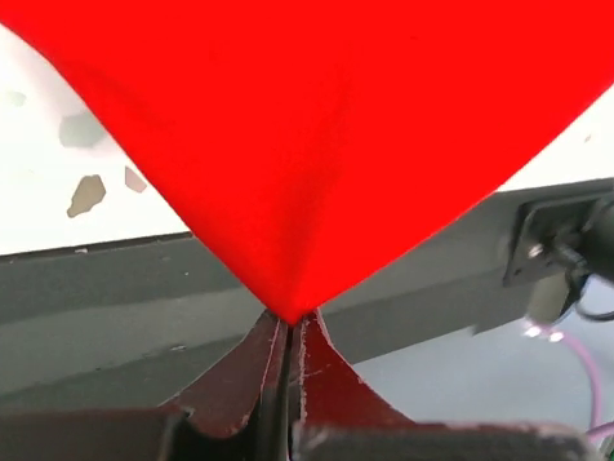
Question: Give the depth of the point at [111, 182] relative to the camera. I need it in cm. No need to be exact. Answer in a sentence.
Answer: In this image, the depth of the point at [111, 182] is roughly 21 centimetres.

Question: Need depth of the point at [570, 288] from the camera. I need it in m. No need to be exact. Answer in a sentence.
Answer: Along the camera's viewing axis, the point at [570, 288] is 0.46 metres out.

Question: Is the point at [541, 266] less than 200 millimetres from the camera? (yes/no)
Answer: no

